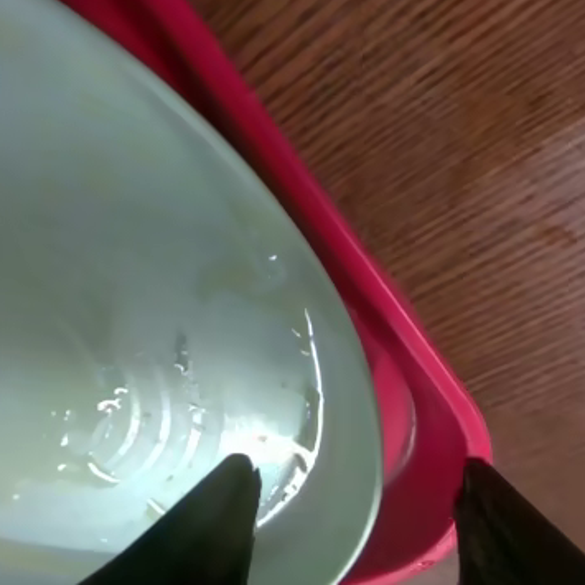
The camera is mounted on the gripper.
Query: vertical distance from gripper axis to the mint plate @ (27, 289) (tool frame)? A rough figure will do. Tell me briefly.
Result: 2cm up in the tool frame.
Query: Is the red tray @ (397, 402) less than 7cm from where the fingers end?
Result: yes
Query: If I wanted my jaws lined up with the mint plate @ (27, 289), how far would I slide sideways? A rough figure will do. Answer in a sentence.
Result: That's 7cm left.
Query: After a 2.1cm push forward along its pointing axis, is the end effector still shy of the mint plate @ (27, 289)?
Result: yes
